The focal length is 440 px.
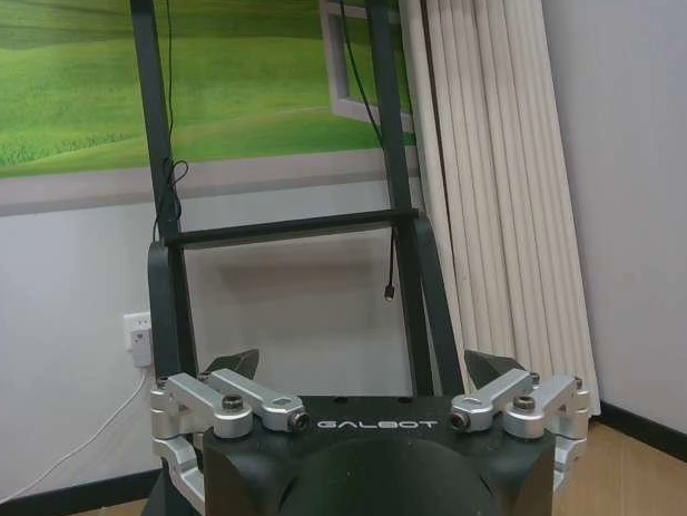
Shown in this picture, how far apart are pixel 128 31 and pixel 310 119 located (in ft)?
1.53

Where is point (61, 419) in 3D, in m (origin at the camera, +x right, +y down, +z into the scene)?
(-0.644, 0.370, 0.981)

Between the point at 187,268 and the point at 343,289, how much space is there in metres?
0.39

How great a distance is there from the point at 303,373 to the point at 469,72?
2.766 ft

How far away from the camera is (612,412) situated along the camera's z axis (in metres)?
1.07

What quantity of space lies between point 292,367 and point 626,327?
0.80m

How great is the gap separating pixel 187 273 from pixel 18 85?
561 mm

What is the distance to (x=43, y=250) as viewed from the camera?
0.97m

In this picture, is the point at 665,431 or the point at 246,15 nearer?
the point at 665,431

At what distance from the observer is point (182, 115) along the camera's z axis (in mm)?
1039

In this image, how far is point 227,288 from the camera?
1.06 metres

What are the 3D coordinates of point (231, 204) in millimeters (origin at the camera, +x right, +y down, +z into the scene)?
(-276, -131, 1065)

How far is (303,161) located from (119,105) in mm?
447

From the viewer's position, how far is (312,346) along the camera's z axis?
1.10 metres

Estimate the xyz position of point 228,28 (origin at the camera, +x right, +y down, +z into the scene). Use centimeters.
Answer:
(-28.2, -56.5, 106.2)

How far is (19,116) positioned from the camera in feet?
3.17

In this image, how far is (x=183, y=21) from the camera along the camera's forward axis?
1.04 m

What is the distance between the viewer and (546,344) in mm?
1063

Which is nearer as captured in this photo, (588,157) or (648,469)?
(648,469)

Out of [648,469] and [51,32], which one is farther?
[51,32]

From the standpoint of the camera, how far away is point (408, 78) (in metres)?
1.11
